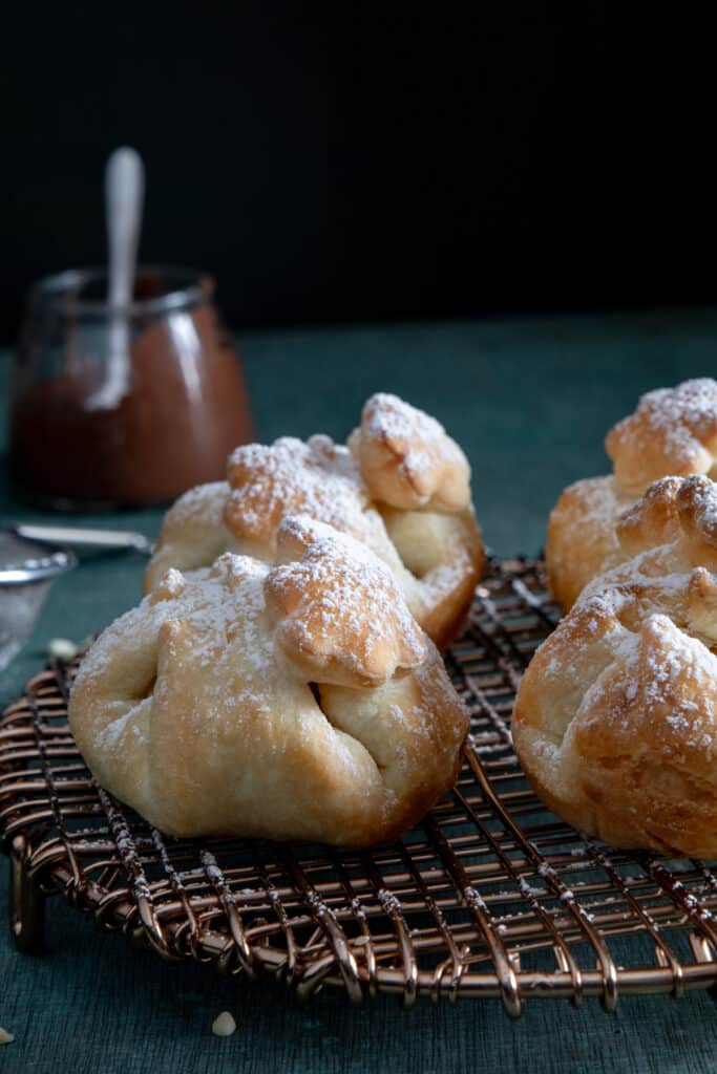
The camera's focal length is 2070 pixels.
I'd like to know which is nearer the camera: the baked pastry dough @ (273, 699) or the jar rim @ (160, 303). Answer: the baked pastry dough
What does the jar rim @ (160, 303) measure lengthwise? Measure in mm. Answer: 62 millimetres
open gripper how much for the baked pastry dough @ (273, 699)? Measure in mm. Answer: 88 millimetres
Planning a pinch grasp: is the glass jar @ (124, 392) narrower than the 60 millimetres finger gap? Yes or no? Answer: no
